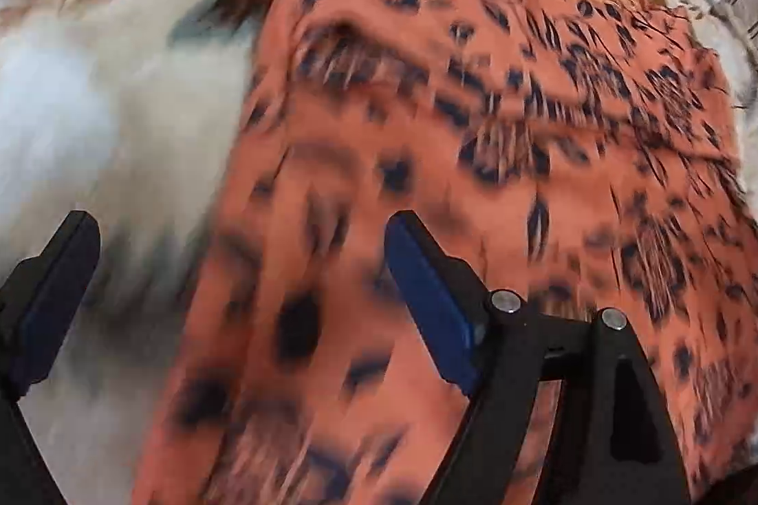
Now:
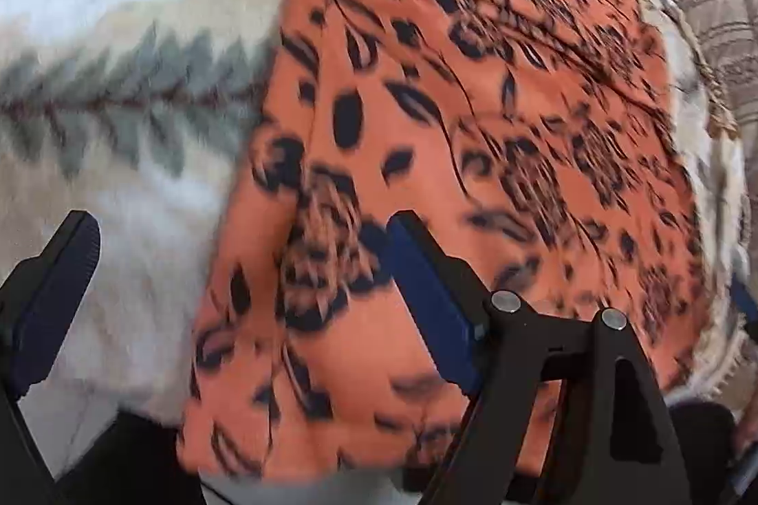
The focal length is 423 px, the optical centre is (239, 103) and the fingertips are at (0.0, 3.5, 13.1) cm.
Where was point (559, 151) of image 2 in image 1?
[604, 276]
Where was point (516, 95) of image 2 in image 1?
[547, 223]
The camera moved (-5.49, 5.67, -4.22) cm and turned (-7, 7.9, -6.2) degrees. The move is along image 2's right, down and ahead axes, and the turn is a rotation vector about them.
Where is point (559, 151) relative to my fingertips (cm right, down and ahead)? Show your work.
Same point in image 1: (604, 276)
Lens distortion: too large to triangulate
Estimated depth ≈ 21.9 cm
Right of the camera ≈ 21.2 cm
Down from the camera ≈ 3.2 cm
Offset = (right, down, depth) - fingertips = (21.2, 3.2, 21.9) - (0.0, 3.5, 13.1) = (21.2, -0.3, 8.8) cm
Would the fingertips close on that exact spot? no
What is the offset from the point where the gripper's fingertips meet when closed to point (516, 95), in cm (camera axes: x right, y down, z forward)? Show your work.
Same point in image 1: (547, 223)
Lens distortion: too large to triangulate
Estimated depth ≈ 22.8 cm
Right of the camera ≈ 17.7 cm
Down from the camera ≈ -0.5 cm
Offset = (right, down, depth) - fingertips = (17.7, -0.5, 22.8) - (0.0, 3.5, 13.1) = (17.7, -4.0, 9.7) cm
Would the fingertips close on that exact spot? no
